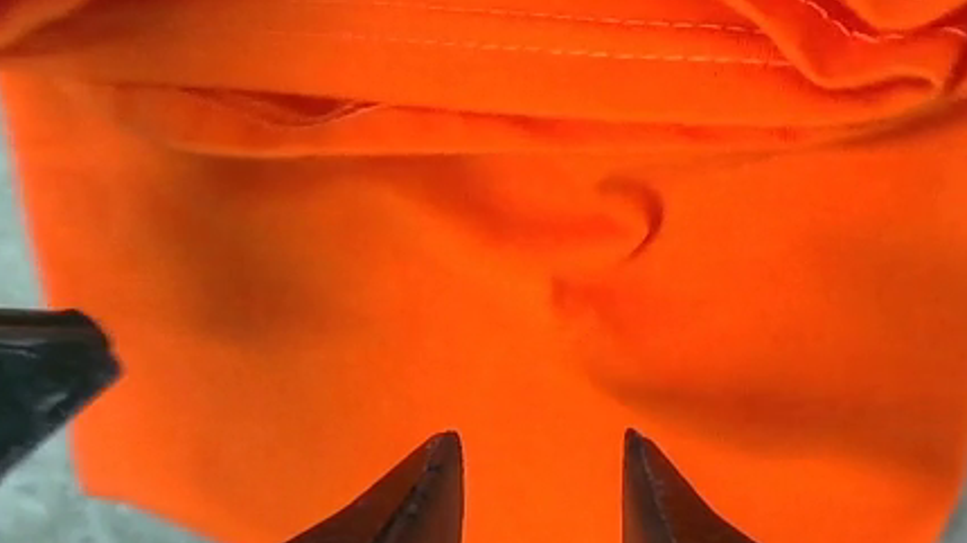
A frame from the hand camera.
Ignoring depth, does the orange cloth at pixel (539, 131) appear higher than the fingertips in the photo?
yes

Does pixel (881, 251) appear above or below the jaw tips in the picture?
above

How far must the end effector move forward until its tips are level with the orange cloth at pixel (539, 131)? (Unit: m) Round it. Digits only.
0.05

